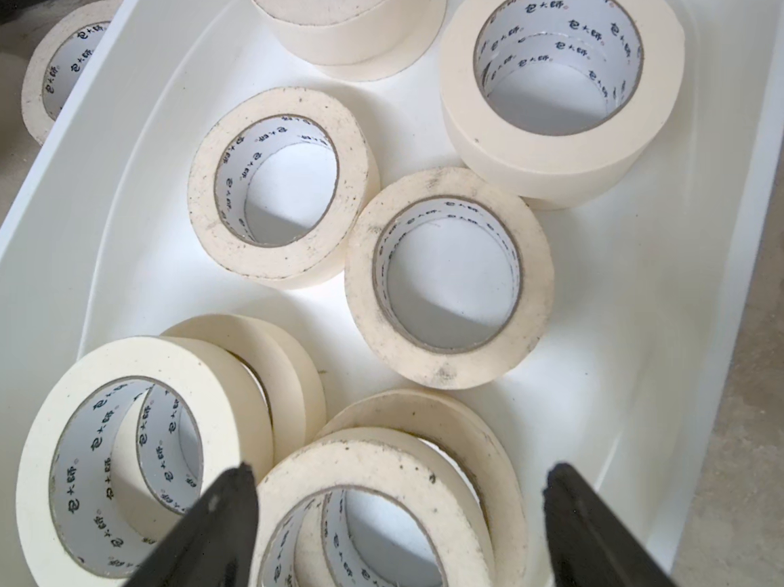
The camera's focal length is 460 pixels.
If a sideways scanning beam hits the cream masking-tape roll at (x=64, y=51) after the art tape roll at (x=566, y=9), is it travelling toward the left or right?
Left
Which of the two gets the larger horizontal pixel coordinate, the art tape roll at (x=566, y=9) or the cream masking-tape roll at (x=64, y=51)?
The art tape roll
